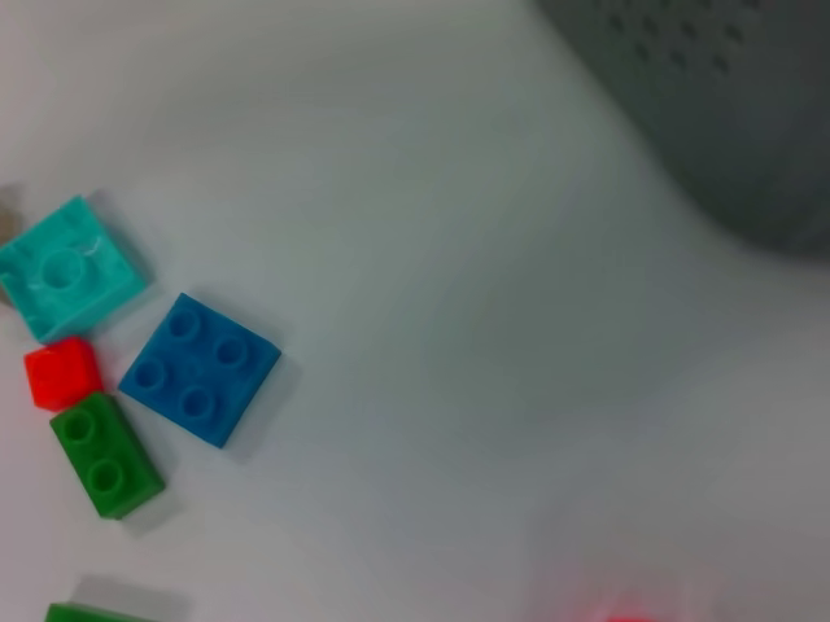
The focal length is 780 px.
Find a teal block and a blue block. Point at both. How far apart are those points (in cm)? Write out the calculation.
Teal block: pixel (65, 266), depth ≈ 22.5 cm
Blue block: pixel (201, 369), depth ≈ 21.1 cm
Gap across the image ≈ 5.1 cm
Depth gap = 22.5 − 21.1 = 1.4 cm
Distance = √(gap across the image² + depth gap²) = √(5.1² + 1.4²) = 5.3 cm
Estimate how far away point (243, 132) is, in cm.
24.1
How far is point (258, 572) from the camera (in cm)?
20.4
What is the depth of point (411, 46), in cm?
24.4
